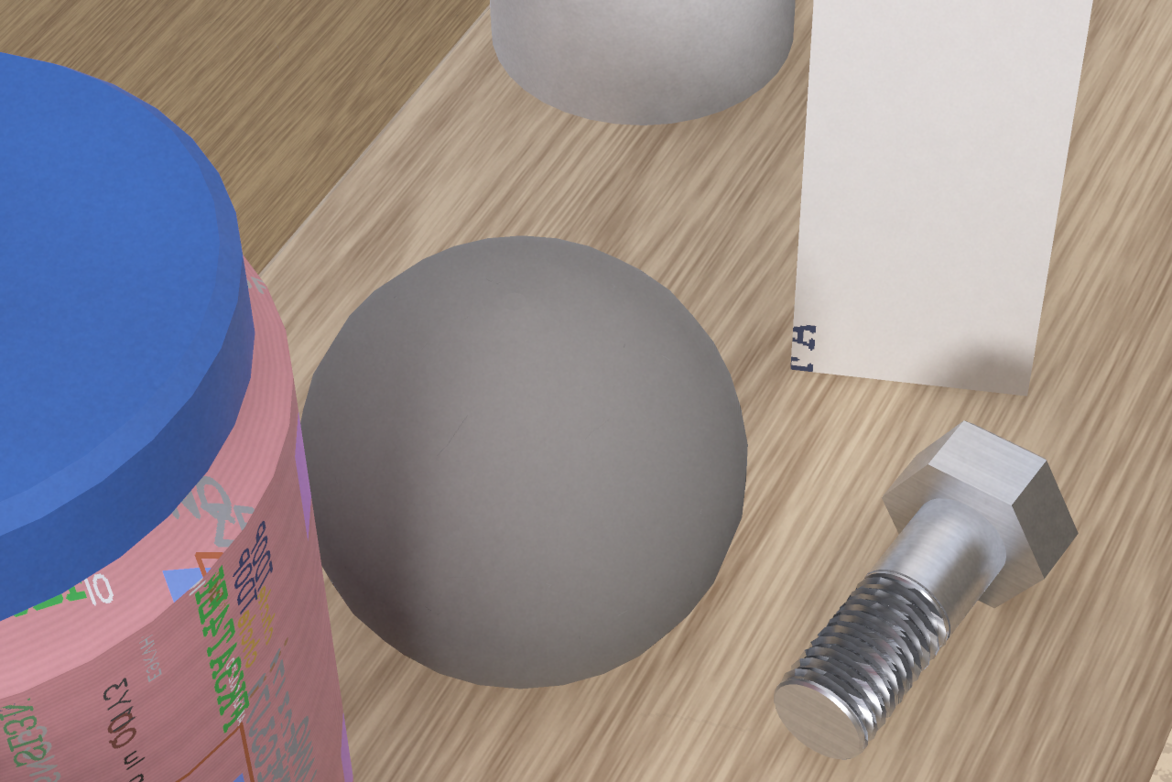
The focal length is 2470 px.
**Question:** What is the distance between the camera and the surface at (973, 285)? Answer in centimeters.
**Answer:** 40.3 centimetres

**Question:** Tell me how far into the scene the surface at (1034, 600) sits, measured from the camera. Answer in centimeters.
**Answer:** 39.0 centimetres

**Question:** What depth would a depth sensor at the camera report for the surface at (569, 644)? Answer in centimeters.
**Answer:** 34.6 centimetres

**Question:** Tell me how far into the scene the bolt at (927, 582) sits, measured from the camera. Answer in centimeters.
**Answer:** 36.7 centimetres

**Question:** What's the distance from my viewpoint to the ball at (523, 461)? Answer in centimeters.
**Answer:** 33.4 centimetres

